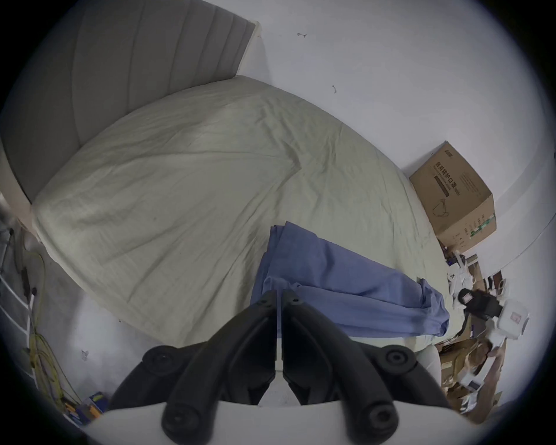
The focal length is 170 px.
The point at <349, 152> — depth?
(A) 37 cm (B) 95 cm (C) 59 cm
(C) 59 cm

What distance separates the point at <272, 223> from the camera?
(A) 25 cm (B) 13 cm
(A) 25 cm

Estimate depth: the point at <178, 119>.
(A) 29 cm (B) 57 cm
(A) 29 cm

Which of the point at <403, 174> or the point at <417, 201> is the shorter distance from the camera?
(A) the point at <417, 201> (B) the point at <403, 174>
(A) the point at <417, 201>

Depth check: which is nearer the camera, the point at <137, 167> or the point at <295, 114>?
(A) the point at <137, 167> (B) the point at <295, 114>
(A) the point at <137, 167>

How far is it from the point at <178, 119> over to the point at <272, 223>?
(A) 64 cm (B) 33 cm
(B) 33 cm

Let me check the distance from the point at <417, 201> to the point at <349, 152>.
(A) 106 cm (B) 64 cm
(B) 64 cm

